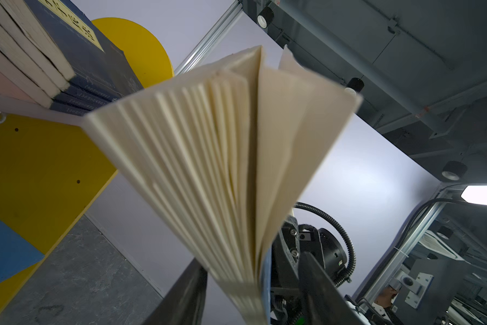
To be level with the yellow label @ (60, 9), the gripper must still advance 18.1 centimeters.
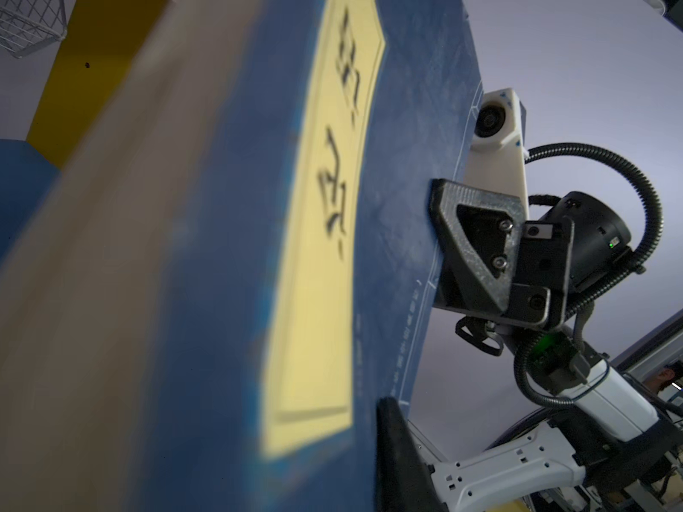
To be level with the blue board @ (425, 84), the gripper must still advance 5.5 centimeters.
